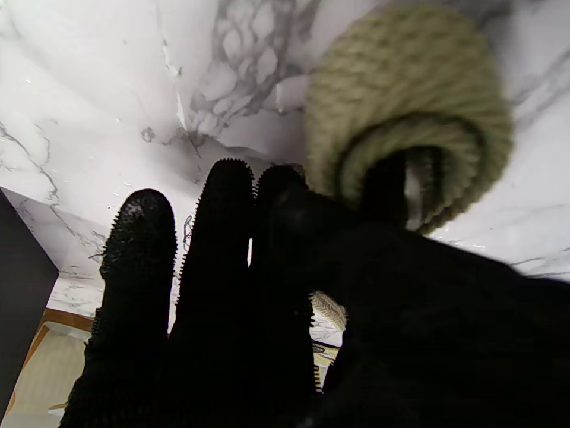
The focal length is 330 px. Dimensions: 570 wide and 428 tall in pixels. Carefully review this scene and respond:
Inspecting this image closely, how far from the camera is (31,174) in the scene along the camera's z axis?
137 millimetres

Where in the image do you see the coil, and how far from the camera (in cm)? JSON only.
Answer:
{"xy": [409, 113], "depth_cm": 8.5}

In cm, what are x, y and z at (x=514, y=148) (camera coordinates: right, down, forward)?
(7.5, -2.2, 11.3)

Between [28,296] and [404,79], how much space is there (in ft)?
0.85

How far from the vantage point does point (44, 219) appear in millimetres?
174

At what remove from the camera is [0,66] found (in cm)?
8.9

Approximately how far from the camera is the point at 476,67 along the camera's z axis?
8.2 cm

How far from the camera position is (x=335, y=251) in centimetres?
7.0

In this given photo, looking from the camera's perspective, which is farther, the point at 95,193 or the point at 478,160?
the point at 95,193

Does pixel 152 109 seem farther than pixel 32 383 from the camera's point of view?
No

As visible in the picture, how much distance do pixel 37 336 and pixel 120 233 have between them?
1.802 ft

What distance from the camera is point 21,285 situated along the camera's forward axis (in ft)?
0.64

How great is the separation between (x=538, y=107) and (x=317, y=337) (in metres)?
0.40

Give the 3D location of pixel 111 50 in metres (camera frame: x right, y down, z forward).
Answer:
(-0.047, -0.044, 0.085)

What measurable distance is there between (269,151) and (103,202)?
0.309 feet

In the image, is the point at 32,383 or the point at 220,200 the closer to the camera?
the point at 220,200

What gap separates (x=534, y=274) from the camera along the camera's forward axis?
0.677 ft

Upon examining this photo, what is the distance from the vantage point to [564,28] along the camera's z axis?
7.8 cm
